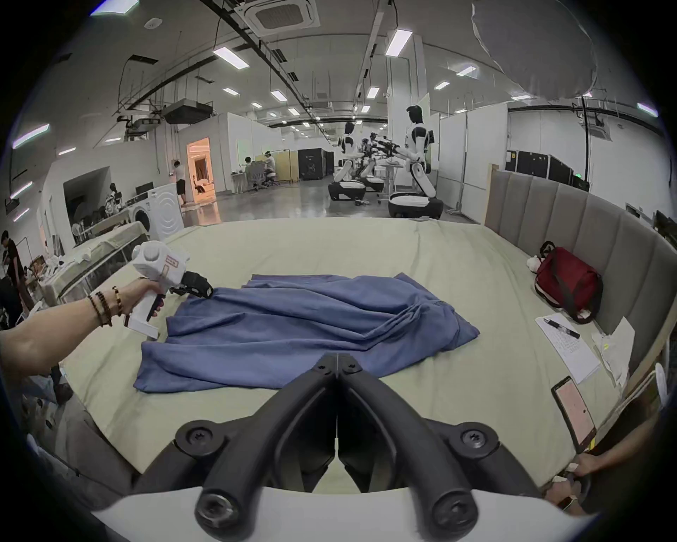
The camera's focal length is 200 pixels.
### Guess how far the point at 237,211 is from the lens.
As far as I can tell, the point at 237,211 is 377 centimetres from the camera.

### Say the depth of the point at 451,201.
The camera sees the point at 451,201 at a depth of 311 centimetres.

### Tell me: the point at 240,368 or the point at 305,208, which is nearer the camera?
Comparing how far the point at 240,368 and the point at 305,208 are from the camera, the nearer is the point at 240,368.

